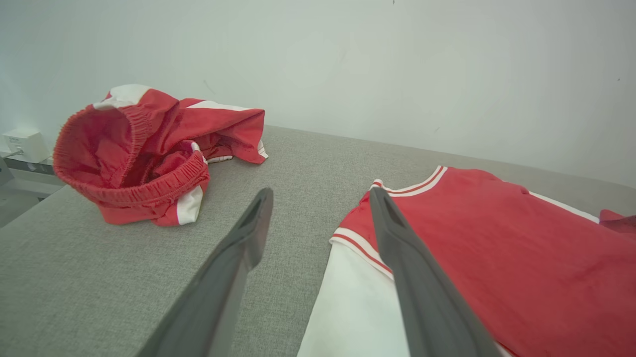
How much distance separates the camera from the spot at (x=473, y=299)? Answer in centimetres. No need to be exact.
Estimated at 18 centimetres.
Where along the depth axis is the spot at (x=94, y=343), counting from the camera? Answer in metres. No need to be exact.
Depth: 0.14 metres.
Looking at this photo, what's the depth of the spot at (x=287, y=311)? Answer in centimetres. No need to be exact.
Somewhere near 17 centimetres.
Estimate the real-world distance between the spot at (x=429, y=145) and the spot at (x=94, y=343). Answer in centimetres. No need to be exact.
Around 67 centimetres.
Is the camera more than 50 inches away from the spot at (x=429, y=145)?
No
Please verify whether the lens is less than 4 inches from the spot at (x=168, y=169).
No
